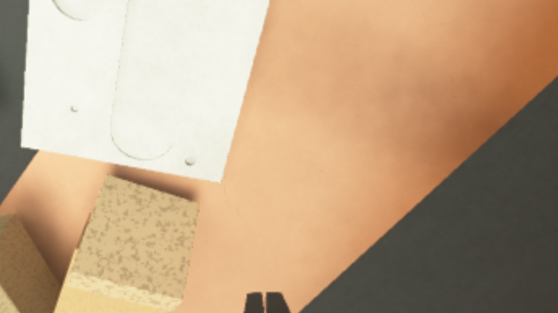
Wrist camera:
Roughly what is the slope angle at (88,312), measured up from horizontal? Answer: 0°
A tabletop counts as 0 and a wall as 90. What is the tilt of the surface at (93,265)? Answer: 64°
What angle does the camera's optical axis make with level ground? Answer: 62°
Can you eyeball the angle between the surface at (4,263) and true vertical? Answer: 0°
